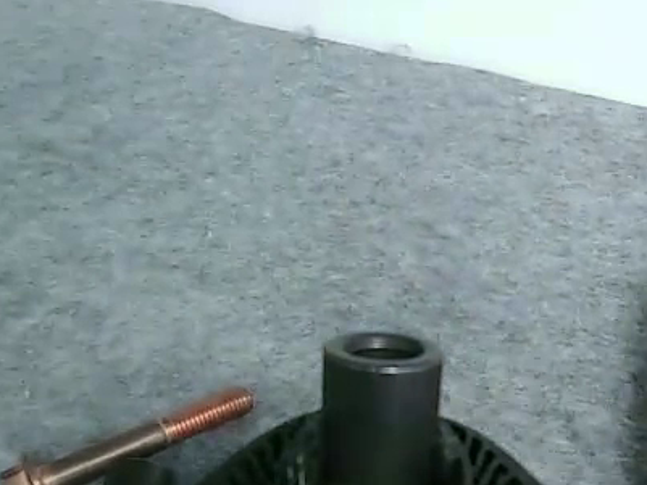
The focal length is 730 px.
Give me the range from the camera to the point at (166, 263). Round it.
12 inches.
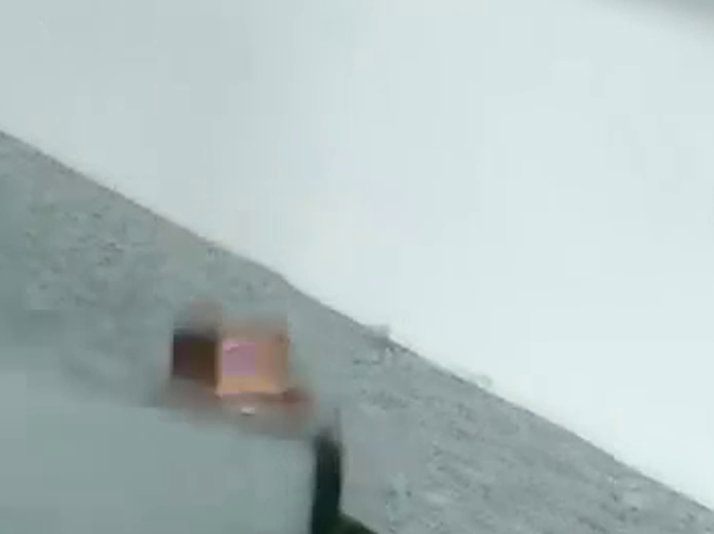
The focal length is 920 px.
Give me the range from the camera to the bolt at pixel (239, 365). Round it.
5 inches.
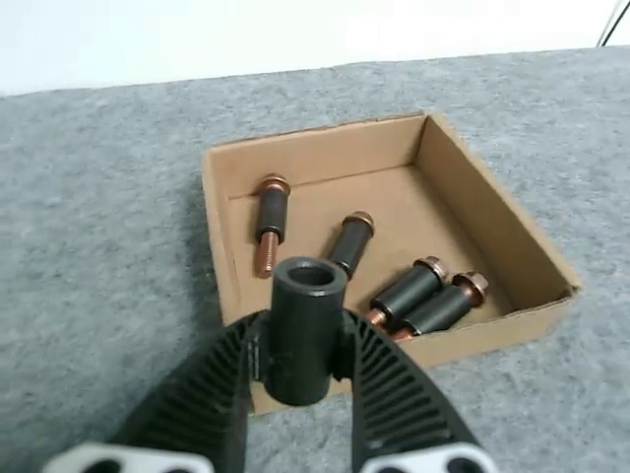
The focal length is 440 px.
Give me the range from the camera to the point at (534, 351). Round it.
8 inches.
